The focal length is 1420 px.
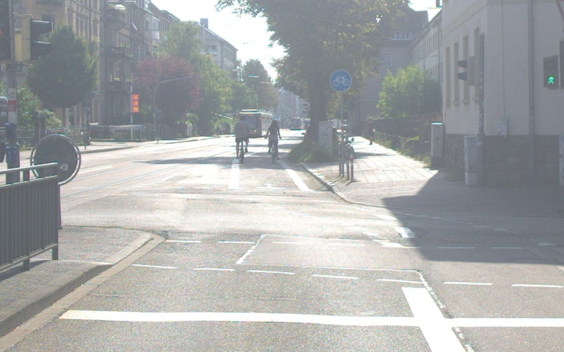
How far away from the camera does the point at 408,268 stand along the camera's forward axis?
15.9 m

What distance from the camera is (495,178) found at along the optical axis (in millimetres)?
30335

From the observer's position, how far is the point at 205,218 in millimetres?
22887

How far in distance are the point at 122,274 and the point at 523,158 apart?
667 inches

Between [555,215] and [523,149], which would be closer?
[555,215]

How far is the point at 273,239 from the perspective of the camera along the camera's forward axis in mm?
18817

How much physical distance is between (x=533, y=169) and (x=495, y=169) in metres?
0.82

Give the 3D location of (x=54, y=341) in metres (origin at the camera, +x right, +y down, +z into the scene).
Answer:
(-1.62, 1.16, 10.18)

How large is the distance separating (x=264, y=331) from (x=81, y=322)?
4.89 ft

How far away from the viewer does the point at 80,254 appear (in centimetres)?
1633

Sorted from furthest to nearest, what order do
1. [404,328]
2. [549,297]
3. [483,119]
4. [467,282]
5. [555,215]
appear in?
[483,119] → [555,215] → [467,282] → [549,297] → [404,328]

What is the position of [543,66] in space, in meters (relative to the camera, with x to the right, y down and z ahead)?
(5.51, -2.29, 29.79)

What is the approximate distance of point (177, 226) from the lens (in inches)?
804

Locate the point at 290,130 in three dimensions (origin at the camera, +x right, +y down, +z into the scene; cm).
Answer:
(31, -168, 5299)

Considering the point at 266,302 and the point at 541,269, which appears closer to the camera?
the point at 266,302

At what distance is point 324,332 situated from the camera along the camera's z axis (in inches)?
425

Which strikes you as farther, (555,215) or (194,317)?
(555,215)

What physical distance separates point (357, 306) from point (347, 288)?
1285 mm

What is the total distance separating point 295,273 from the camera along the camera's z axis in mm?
15117

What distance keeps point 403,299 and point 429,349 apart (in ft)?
9.50

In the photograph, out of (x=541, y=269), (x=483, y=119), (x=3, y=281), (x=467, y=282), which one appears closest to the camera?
(x=3, y=281)

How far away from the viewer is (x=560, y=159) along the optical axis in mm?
29760

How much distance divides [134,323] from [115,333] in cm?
48
